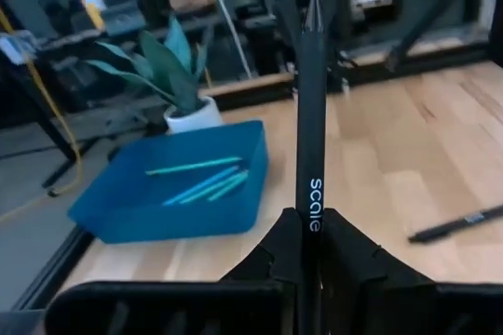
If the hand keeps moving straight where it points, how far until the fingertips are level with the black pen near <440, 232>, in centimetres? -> 18.1 cm
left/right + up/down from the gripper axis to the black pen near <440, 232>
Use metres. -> 0.157 m to the right, 0.115 m down
